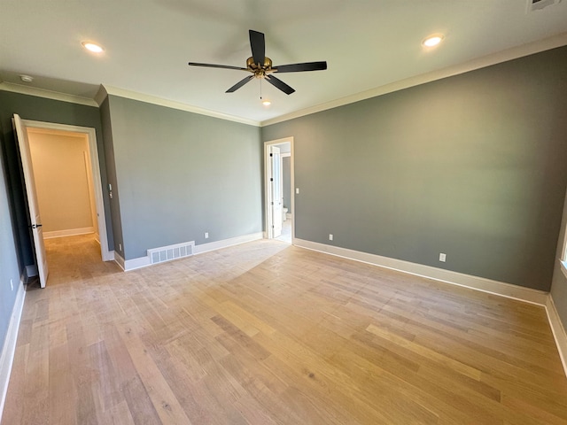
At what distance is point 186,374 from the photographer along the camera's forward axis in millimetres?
1676

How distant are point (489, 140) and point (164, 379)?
13.5 ft

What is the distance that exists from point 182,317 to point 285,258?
213 centimetres

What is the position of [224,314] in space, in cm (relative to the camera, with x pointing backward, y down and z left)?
(-242, 112, 65)

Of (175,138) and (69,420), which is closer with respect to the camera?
(69,420)

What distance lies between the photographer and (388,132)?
3.47 meters

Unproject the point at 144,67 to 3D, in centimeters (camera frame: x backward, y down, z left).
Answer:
(-273, -179, 171)

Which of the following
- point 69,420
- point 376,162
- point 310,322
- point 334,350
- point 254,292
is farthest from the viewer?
point 376,162

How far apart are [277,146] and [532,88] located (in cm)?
433

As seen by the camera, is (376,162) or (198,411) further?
(376,162)

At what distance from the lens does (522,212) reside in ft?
8.41

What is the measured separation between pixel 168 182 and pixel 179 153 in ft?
1.91

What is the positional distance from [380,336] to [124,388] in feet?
6.87

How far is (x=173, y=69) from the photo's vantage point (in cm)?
278

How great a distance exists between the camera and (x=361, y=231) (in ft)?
12.9

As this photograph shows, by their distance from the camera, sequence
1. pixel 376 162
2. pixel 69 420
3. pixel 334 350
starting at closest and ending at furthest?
1. pixel 69 420
2. pixel 334 350
3. pixel 376 162

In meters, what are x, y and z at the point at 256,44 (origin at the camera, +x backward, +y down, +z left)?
(-1.90, -1.44, 0.23)

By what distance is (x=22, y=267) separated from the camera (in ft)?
10.8

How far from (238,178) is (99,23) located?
11.0 feet

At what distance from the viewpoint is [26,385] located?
1.58 meters

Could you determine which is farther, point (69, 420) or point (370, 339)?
point (370, 339)

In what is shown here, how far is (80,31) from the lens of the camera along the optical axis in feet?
6.75

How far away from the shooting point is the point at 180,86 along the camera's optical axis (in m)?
3.28
